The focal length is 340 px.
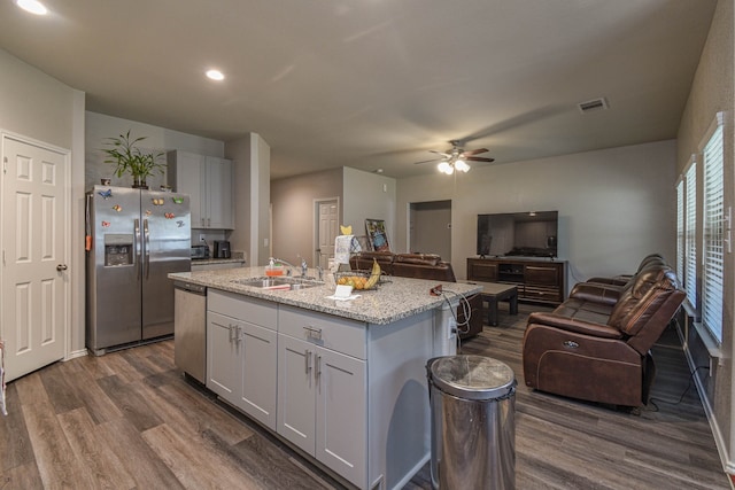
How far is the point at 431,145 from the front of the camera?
5.43m

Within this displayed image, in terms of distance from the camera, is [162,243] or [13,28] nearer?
[13,28]

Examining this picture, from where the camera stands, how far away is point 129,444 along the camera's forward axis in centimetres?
201

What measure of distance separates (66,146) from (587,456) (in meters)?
5.00

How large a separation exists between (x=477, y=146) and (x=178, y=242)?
4590 mm

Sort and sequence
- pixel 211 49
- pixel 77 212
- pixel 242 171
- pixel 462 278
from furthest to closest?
pixel 462 278, pixel 242 171, pixel 77 212, pixel 211 49

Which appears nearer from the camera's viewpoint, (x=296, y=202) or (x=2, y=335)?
(x=2, y=335)

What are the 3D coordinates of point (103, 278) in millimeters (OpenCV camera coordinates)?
(-2758, 349, 3518)

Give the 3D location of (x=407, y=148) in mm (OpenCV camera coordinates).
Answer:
(666, -1621, 5648)

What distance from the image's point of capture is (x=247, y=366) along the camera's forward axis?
7.20 feet

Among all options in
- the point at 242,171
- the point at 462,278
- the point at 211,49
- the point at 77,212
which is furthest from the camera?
the point at 462,278

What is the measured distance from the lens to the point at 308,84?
10.8 feet

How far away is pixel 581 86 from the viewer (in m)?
3.33

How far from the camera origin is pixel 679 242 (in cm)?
435

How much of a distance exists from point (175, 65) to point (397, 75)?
1.98m

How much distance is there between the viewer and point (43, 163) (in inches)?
122

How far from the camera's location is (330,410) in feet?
5.51

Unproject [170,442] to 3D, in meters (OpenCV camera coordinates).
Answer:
(-1.19, 1.19, 2.03)

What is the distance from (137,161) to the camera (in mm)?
3969

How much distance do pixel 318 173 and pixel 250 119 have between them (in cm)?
323

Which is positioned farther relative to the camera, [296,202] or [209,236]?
[296,202]

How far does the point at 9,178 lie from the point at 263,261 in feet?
9.23

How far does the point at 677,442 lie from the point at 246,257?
4.68 metres
